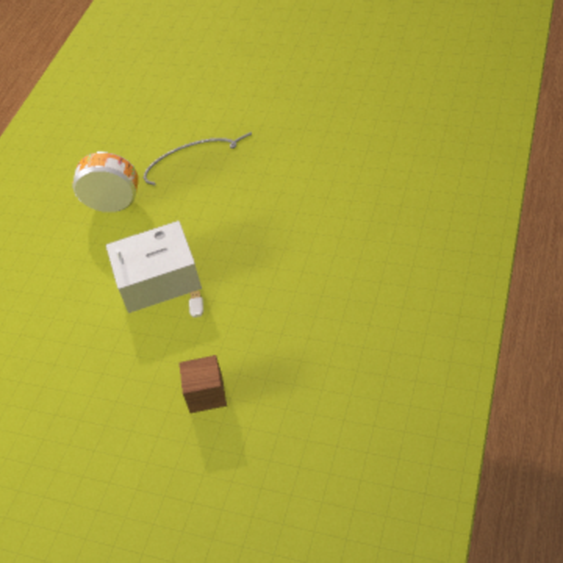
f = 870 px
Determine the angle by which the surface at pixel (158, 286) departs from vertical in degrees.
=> 0°
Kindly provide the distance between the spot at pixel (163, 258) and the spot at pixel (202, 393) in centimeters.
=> 20 cm
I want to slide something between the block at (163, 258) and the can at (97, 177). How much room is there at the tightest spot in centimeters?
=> 9 cm
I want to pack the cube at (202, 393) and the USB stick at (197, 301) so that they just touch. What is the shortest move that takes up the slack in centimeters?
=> 9 cm
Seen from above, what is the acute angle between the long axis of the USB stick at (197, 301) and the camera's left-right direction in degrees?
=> 83°
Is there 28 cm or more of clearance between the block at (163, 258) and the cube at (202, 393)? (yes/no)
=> no
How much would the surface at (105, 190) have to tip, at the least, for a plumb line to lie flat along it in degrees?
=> 0°
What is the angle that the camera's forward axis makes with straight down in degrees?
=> 40°
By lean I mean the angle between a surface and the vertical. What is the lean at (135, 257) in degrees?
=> 90°
